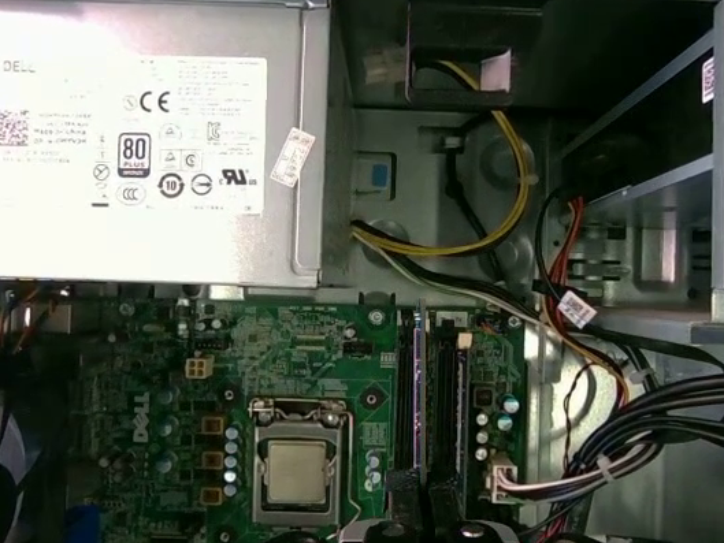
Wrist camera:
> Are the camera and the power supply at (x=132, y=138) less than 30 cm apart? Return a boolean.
True
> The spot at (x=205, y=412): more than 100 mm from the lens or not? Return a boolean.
True
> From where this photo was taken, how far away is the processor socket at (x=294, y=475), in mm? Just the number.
280
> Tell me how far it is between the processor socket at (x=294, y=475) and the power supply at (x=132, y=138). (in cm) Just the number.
19.4
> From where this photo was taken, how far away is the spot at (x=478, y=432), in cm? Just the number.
27.1
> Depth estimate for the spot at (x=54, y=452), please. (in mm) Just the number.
236
